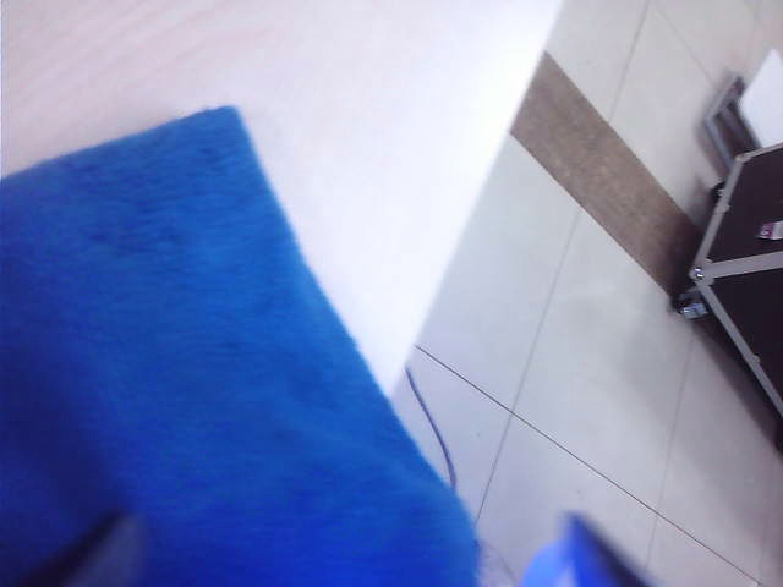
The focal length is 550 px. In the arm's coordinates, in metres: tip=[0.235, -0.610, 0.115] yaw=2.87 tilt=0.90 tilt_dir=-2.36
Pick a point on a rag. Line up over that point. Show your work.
Rag: pixel (185, 391)
Going straight down, the gripper lands at: (243, 486)
Offset right in the image ≈ -0.016 m
Offset up in the image ≈ 0.023 m
Image right, in the arm's axes = (cos(yaw), sin(yaw)) = (cos(2.87), sin(2.87)) = (-0.963, 0.268)
Image up, in the arm's axes = (-sin(yaw), cos(yaw)) = (-0.268, -0.963)
Move = offset right * image right + offset up * image up = -0.016 * (-0.963, 0.268) + 0.023 * (-0.268, -0.963) = (0.009, -0.026) m
Target = tip + move = (0.235, -0.610) + (0.009, -0.026) = (0.244, -0.636) m
Length of the move = sqrt(0.009^2 + (-0.026)^2) = 0.028 m
Already lined up (within 0.02 m)? 0.028 >= 0.02, so no
